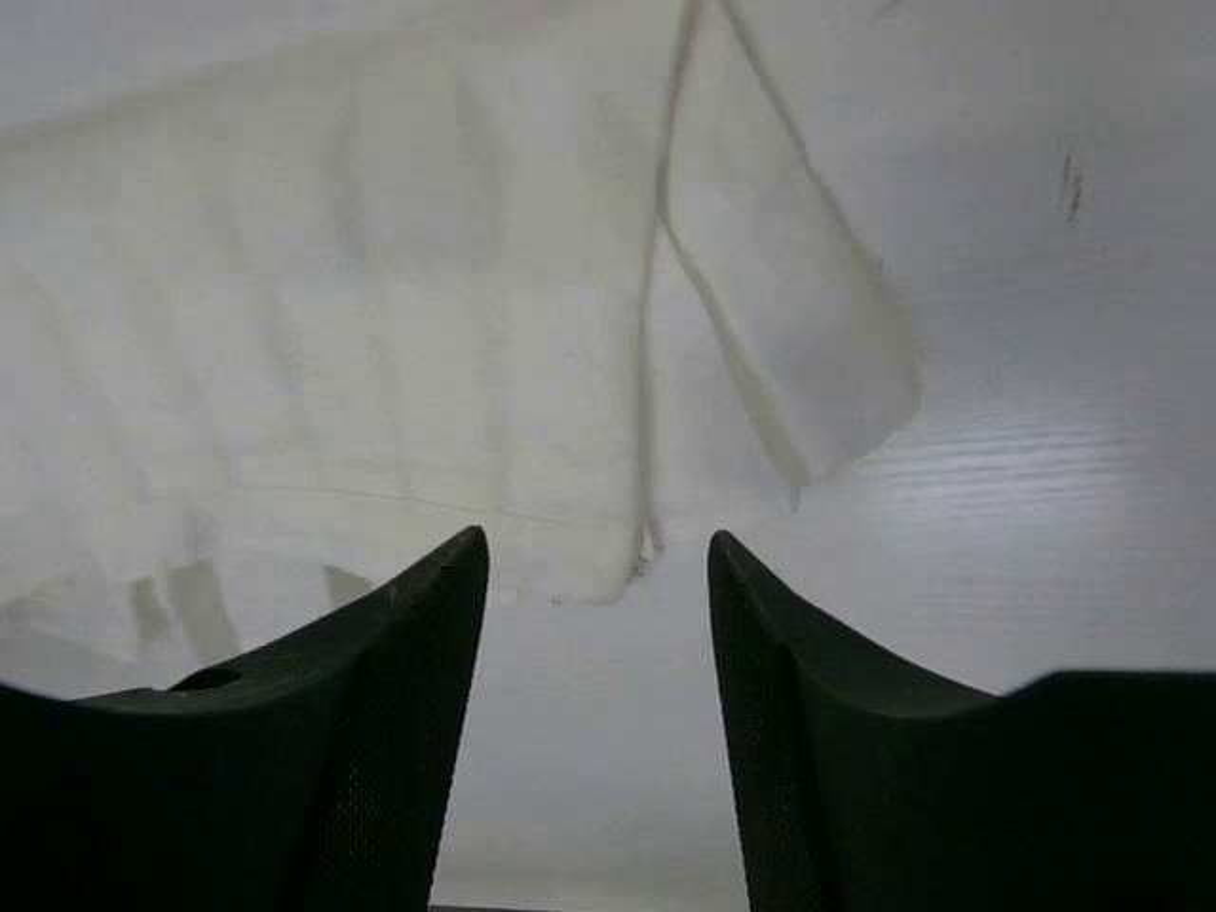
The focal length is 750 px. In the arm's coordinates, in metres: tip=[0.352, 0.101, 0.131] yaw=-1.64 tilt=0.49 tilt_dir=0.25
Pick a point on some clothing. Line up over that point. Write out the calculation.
Clothing: pixel (508, 266)
Spot straight below the gripper: (669, 369)
Gap right in the image: about -0.055 m
Gap up in the image: about 0.033 m
Image right, in the arm's axes = (cos(yaw), sin(yaw)) = (cos(-1.64), sin(-1.64)) = (-0.069, -0.998)
Image up, in the arm's axes = (-sin(yaw), cos(yaw)) = (0.998, -0.069)
Move = gap right * image right + gap up * image up = -0.055 * (-0.069, -0.998) + 0.033 * (0.998, -0.069) = (0.037, 0.053) m
Goal = tip + move = (0.352, 0.101) + (0.037, 0.053) = (0.389, 0.154) m
Distance to move = sqrt(0.037^2 + 0.053^2) = 0.065 m
Lined up before the move (within 0.02 m)? 0.065 >= 0.02, so no
